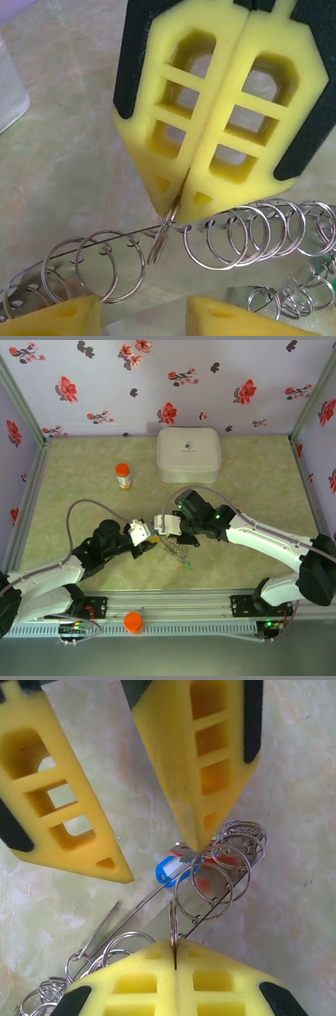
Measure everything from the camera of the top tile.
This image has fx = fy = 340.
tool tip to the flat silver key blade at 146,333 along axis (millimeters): 71
